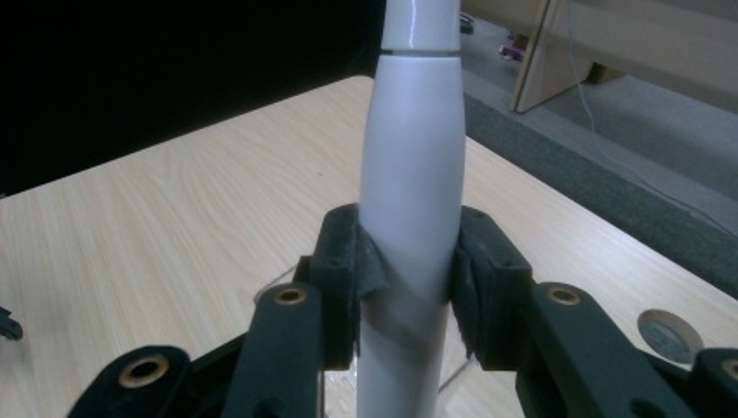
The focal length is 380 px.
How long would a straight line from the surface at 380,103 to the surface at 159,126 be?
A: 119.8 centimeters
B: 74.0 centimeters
B: 74.0 centimeters

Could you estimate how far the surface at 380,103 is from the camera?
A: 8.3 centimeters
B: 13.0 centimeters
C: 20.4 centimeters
A: 8.3 centimeters

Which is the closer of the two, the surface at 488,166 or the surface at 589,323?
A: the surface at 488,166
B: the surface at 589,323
B: the surface at 589,323

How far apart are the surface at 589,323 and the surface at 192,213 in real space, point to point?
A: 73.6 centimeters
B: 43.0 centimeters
B: 43.0 centimeters

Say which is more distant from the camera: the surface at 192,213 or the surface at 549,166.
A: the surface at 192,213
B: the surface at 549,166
B: the surface at 549,166

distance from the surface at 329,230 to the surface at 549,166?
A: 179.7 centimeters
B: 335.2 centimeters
A: 179.7 centimeters

